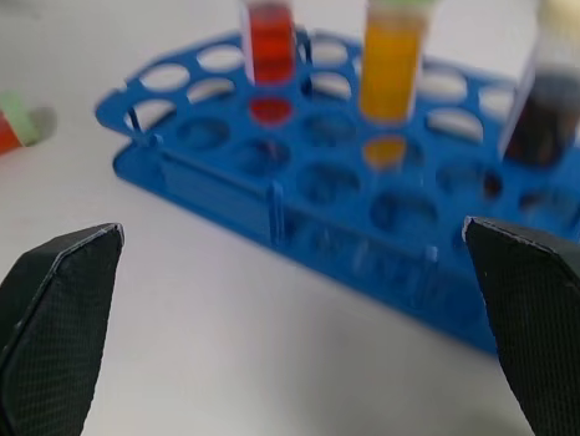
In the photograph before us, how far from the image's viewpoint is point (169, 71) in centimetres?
35.5

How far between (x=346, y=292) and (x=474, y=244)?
15.0 centimetres

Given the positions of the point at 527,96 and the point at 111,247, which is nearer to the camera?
the point at 111,247

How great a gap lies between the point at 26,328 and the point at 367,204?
167 mm

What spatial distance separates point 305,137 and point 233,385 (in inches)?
4.82

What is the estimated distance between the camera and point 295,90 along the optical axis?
0.270 meters

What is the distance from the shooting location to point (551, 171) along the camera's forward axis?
0.731 ft

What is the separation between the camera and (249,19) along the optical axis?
0.797 ft

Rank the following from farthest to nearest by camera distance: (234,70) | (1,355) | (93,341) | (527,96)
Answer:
(234,70), (527,96), (93,341), (1,355)

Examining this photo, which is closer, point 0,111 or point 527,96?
point 527,96

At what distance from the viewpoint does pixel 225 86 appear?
28.9 centimetres

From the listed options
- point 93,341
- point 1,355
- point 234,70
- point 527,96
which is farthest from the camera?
point 234,70

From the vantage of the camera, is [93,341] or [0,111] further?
[0,111]

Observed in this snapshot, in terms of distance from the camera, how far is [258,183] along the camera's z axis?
0.220m

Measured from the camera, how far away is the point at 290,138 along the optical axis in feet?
0.795

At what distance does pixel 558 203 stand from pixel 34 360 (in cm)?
21.7

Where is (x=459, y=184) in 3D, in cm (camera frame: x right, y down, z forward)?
(7.7, -1.6, 23.2)

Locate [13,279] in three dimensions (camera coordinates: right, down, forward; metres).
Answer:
(-0.040, 0.009, 0.068)

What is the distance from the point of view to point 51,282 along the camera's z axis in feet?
0.221

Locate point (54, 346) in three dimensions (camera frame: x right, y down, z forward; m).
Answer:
(-0.033, 0.018, 0.066)

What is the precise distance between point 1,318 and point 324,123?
213 millimetres

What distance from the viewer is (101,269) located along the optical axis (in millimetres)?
87
